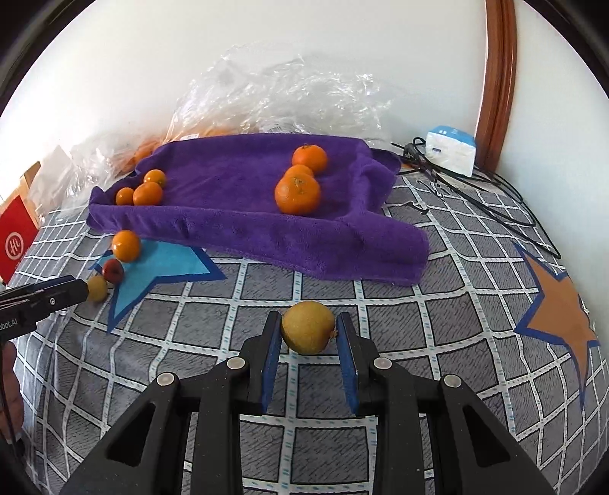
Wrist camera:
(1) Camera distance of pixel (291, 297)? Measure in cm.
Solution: 15.7 cm
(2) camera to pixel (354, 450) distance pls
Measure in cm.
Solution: 8.6 cm
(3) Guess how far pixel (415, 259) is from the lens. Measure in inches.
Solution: 5.9 in
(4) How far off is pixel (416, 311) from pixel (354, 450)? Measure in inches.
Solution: 3.8 in
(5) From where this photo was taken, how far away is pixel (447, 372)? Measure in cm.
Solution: 11.1 cm
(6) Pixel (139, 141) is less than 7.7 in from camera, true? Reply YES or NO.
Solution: NO
